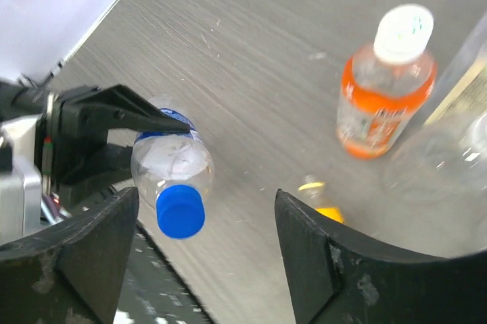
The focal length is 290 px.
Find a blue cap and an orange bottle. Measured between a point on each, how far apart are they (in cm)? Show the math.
Blue cap: pixel (180, 207), depth ≈ 17.6 cm
Orange bottle: pixel (389, 74), depth ≈ 20.9 cm
Gap in the image plane ≈ 17.3 cm
Depth gap = 20.9 − 17.6 = 3.3 cm
Distance = √(gap in the image plane² + depth gap²) = √(17.3² + 3.3²) = 17.6 cm
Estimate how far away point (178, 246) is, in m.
0.438
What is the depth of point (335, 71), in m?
0.415
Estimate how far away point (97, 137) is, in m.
0.268
